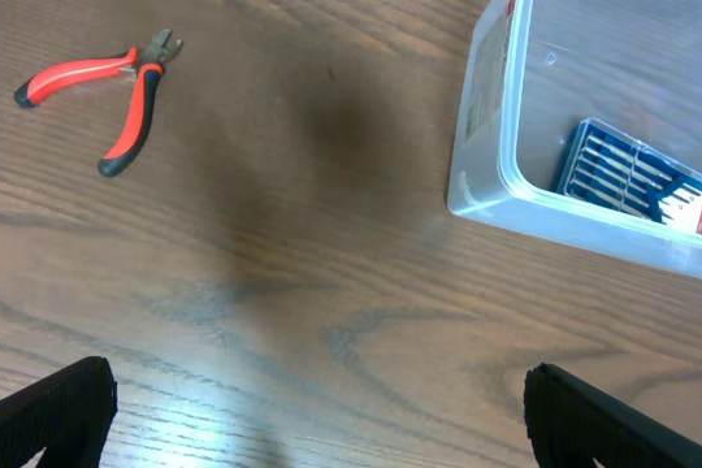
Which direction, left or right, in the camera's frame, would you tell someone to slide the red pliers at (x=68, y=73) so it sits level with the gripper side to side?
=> right
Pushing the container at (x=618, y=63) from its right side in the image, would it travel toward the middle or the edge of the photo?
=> the middle
